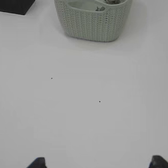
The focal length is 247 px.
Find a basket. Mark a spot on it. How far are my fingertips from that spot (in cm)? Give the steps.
Where the fingertips would meet: at (96, 163), depth ≈ 12.1 cm
Basket: at (91, 23), depth ≈ 48.0 cm
Ahead = object depth − fingertip depth = 48.0 − 12.1 = 35.9 cm
Right of the fingertips ≈ -1.5 cm
Down from the fingertips ≈ -19.6 cm
Total distance = √(ahead² + right² + down²) = √(35.9² + (-1.5)² + (-19.6)²) = 40.9 cm
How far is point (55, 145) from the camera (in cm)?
36.8
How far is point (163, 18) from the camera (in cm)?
58.2
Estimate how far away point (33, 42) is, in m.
0.517
